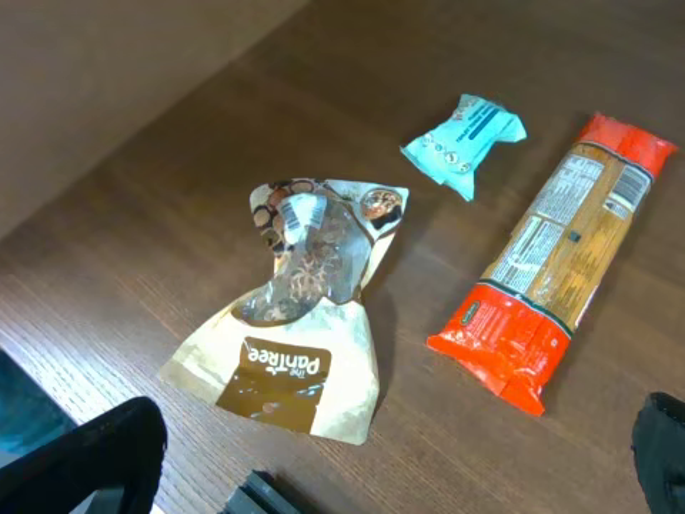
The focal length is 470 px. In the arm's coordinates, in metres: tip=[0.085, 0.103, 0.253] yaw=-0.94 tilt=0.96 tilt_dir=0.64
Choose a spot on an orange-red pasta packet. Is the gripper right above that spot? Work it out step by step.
Orange-red pasta packet: pixel (504, 336)
Spot straight below the gripper: (417, 487)
Offset right in the picture ≈ 0.066 m
Offset up in the picture ≈ 0.102 m
Picture right, in the arm's axes = (cos(yaw), sin(yaw)) = (cos(-0.94), sin(-0.94)) = (0.590, -0.808)
Picture up, in the arm's axes = (-sin(yaw), cos(yaw)) = (0.808, 0.590)
Move = offset right × picture right + offset up × picture up = 0.066 × (0.590, -0.808) + 0.102 × (0.808, 0.590) = (0.121, 0.007) m
Target = tip + move = (0.085, 0.103) + (0.121, 0.007) = (0.206, 0.110) m
Distance to move = √(0.121² + 0.007²) = 0.121 m
Lined up (within 0.02 m)? 0.121 ≥ 0.02, so no
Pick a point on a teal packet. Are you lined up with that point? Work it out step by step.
Teal packet: pixel (447, 152)
Spot straight below the gripper: (417, 487)
Offset right in the picture ≈ 0.028 m
Offset up in the picture ≈ 0.274 m
Picture right, in the arm's axes = (cos(yaw), sin(yaw)) = (cos(-0.94), sin(-0.94)) = (0.590, -0.808)
Picture up, in the arm's axes = (-sin(yaw), cos(yaw)) = (0.808, 0.590)
Move = offset right × picture right + offset up × picture up = 0.028 × (0.590, -0.808) + 0.274 × (0.808, 0.590) = (0.238, 0.139) m
Target = tip + move = (0.085, 0.103) + (0.238, 0.139) = (0.323, 0.242) m
Distance to move = √(0.238² + 0.139²) = 0.276 m
Lined up (within 0.02 m)? 0.276 ≥ 0.02, so no
